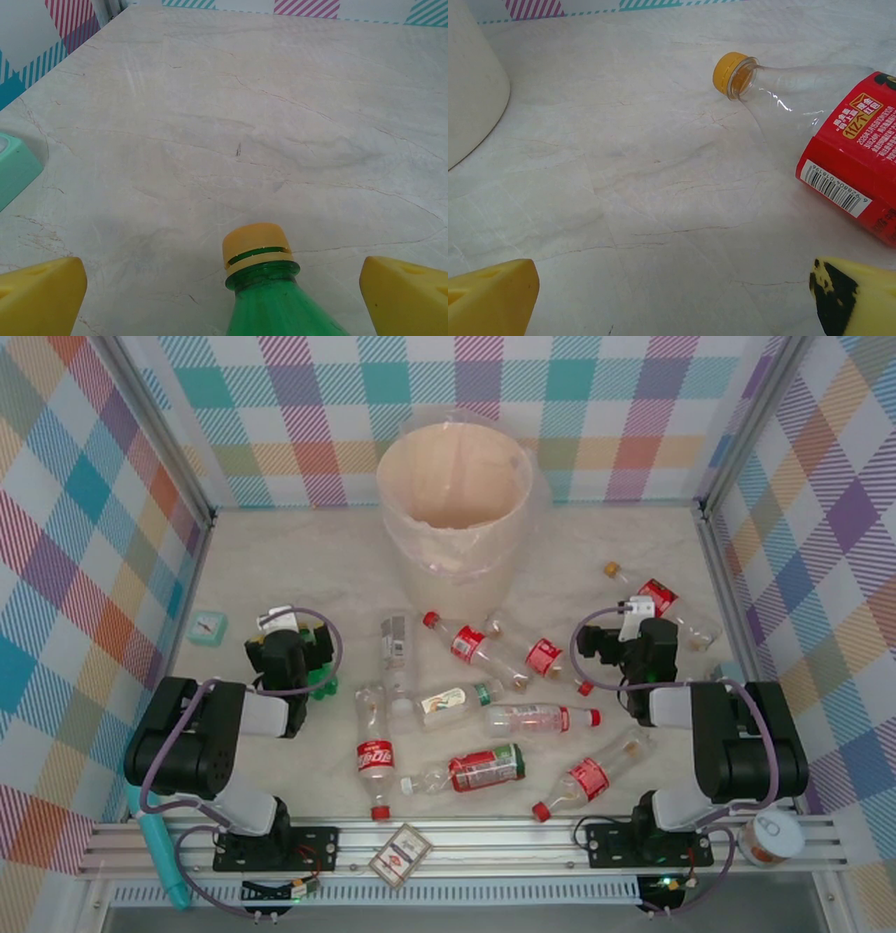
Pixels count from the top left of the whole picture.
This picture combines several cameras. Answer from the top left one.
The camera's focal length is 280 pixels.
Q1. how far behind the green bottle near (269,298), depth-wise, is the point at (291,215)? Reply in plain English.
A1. Depth difference is 7.4 centimetres.

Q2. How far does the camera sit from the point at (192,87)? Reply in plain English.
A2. Depth: 26.2 centimetres.

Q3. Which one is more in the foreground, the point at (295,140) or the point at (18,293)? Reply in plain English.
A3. The point at (18,293), by the look of it.

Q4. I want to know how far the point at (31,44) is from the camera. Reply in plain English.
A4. I'd estimate 33.1 centimetres.

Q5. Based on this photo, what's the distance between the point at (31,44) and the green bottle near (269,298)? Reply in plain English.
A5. It comes to 39.3 centimetres.

